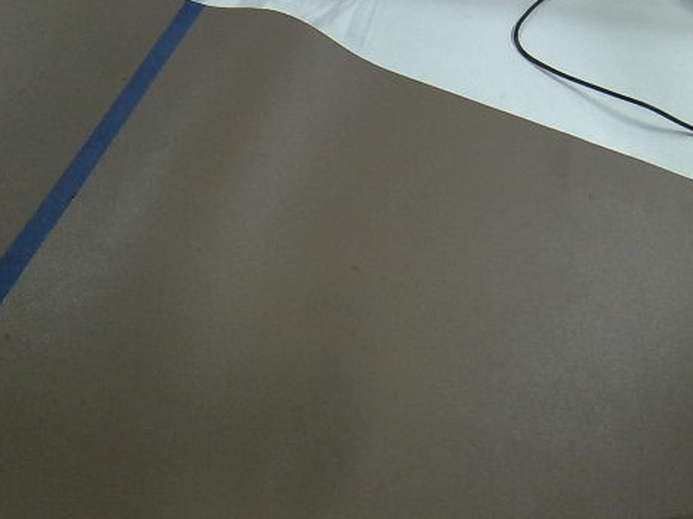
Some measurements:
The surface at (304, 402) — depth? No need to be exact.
25 cm
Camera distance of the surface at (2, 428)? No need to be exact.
23 cm
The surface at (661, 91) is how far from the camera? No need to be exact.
53 cm
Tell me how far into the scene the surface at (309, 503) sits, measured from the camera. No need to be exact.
23 cm
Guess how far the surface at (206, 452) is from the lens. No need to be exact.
23 cm
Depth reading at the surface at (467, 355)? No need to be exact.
27 cm
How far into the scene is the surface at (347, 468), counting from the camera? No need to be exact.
24 cm
